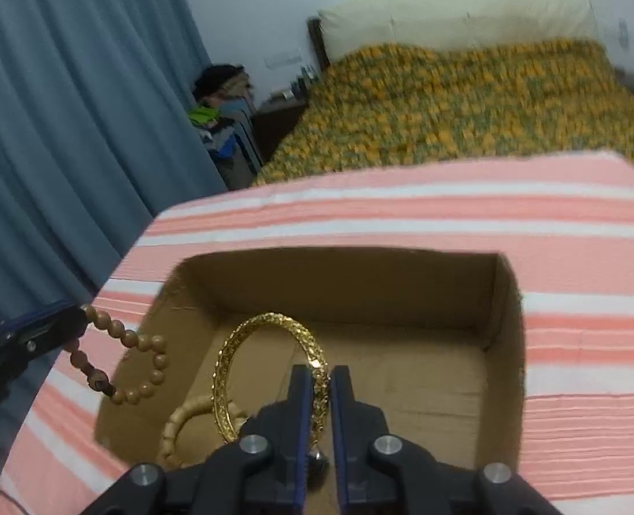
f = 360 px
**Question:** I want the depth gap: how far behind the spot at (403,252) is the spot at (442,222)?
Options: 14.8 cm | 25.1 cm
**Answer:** 14.8 cm

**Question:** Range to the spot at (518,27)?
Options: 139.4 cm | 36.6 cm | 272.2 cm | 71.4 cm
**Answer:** 139.4 cm

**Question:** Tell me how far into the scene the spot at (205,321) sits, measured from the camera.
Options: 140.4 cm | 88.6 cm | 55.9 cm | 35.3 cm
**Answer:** 35.3 cm

